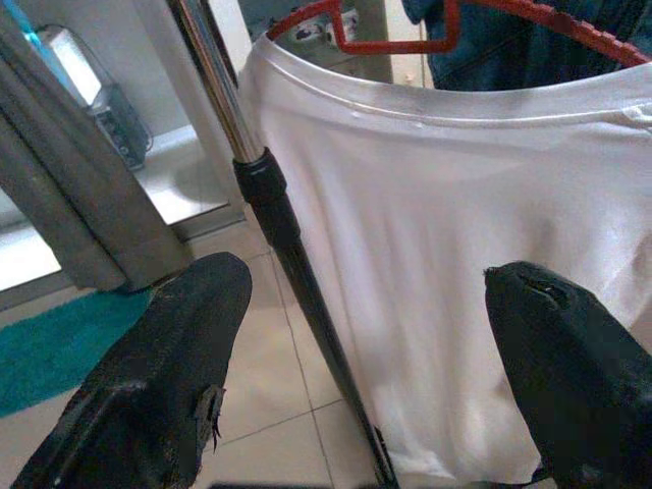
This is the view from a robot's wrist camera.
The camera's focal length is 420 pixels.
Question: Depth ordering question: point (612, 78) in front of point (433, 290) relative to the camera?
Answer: Yes

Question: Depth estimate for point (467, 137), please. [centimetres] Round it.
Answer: 24

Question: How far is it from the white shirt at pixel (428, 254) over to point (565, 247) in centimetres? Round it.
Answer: 11

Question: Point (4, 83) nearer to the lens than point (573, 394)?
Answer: No

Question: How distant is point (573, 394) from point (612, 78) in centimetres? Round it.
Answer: 18

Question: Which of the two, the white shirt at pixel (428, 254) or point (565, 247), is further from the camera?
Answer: white shirt at pixel (428, 254)

